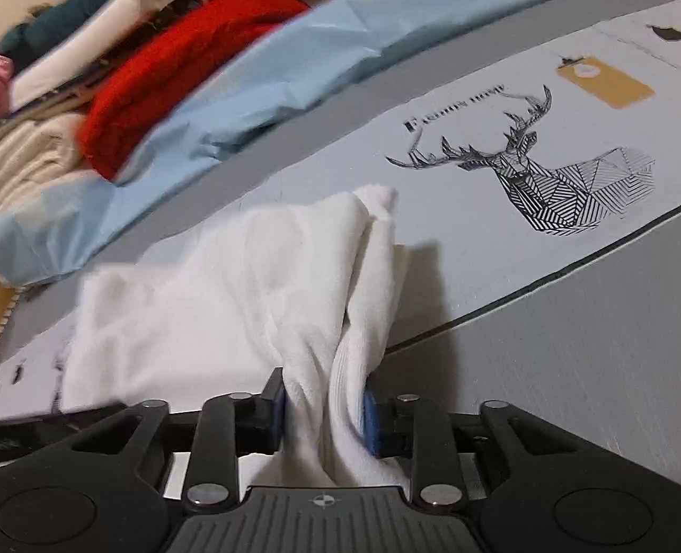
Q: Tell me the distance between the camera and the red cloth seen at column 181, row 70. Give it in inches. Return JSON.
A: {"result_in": 24.2}
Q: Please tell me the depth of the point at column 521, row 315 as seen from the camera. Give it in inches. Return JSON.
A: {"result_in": 8.5}
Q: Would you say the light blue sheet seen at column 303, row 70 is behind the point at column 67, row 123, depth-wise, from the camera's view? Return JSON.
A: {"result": false}
